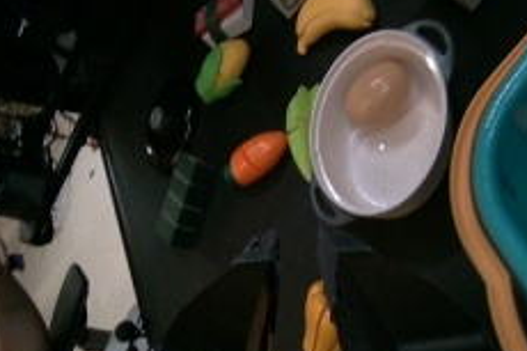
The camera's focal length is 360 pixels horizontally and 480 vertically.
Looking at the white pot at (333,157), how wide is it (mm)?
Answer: 119
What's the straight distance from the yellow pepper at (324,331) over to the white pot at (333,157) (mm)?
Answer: 121
